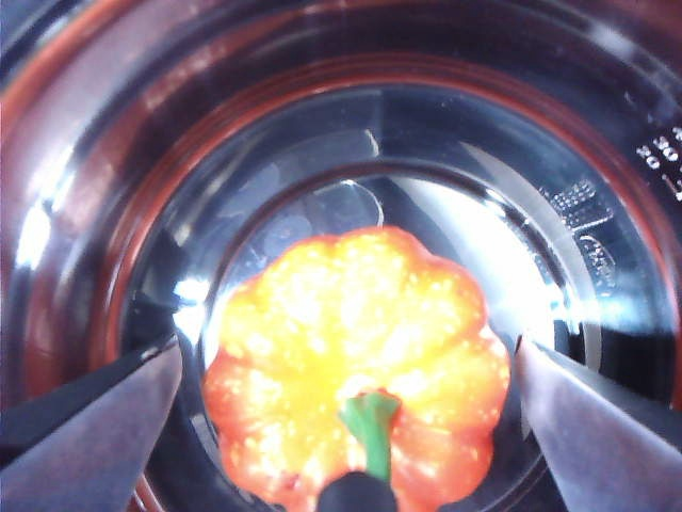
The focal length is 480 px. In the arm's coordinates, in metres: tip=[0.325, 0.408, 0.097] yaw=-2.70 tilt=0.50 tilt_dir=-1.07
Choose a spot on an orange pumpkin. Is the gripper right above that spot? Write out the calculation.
Orange pumpkin: at (351, 299)
Where the gripper would land: (349, 347)
Error right in the image: about 0.000 m
Error up in the image: about 0.012 m
Image right, in the arm's axes = (cos(yaw), sin(yaw)) = (cos(-2.70), sin(-2.70)) = (-0.904, -0.427)
Image up, in the arm's axes = (-sin(yaw), cos(yaw)) = (0.427, -0.904)
Move = error right * image right + error up * image up = 0.000 * (-0.904, -0.427) + 0.012 * (0.427, -0.904) = (0.005, -0.011) m
Target = tip + move = (0.325, 0.408) + (0.005, -0.011) = (0.330, 0.397) m
Distance to move = sqrt(0.005^2 + (-0.011)^2) = 0.012 m
Lined up (within 0.02 m)? 0.012 < 0.02, so yes
